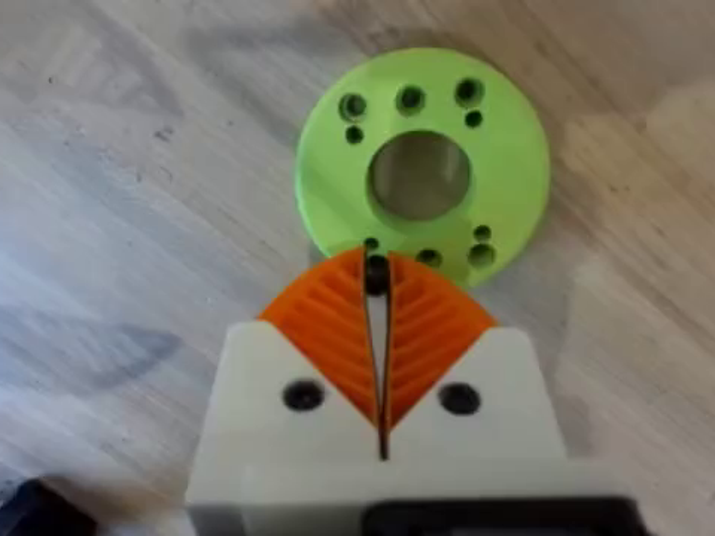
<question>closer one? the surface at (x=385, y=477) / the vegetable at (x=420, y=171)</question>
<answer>The surface at (x=385, y=477)</answer>
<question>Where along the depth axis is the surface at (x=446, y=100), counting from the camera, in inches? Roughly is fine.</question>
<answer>About 7 in</answer>
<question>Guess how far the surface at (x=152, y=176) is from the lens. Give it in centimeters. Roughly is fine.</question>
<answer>About 22 cm</answer>
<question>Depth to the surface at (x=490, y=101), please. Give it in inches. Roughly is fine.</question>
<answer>About 7 in</answer>
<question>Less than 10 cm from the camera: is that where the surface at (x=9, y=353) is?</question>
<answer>Nope</answer>
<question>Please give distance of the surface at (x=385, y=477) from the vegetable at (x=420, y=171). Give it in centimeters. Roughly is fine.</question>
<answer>About 13 cm</answer>
